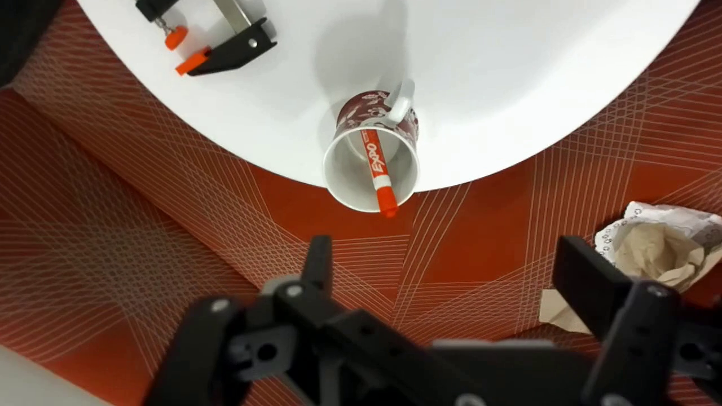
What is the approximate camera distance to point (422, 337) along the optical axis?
1140 millimetres

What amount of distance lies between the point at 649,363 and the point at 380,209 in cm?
32.0

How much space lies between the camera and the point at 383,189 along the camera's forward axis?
1.301 ft

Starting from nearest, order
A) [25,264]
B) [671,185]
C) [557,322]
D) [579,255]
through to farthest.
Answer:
1. [579,255]
2. [25,264]
3. [671,185]
4. [557,322]

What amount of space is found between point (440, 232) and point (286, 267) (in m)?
0.38

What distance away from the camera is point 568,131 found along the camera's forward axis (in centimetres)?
44.6

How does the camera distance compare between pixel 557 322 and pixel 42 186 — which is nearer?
pixel 42 186

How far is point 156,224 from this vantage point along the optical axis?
0.92m

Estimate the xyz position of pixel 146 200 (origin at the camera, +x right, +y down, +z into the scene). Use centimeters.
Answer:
(-48.7, -1.0, 92.4)

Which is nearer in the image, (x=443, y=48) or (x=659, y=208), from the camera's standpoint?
(x=443, y=48)

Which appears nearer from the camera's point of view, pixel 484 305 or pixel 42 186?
pixel 42 186

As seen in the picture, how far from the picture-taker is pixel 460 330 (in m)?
1.11

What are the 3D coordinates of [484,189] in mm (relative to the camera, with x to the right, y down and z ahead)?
(241, -31, 832)

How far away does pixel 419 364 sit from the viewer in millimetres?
80

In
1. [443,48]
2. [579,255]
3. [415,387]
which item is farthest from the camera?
[443,48]

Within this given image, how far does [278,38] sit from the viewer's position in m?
0.41

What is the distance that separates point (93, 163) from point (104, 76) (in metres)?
0.20

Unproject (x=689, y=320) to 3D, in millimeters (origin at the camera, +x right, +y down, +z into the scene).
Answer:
(87, 31, 111)

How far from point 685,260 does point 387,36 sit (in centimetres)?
74.6

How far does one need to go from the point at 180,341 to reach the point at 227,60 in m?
0.38

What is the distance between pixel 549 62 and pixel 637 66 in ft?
0.27

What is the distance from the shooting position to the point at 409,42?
0.40 m

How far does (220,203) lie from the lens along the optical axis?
0.91 metres
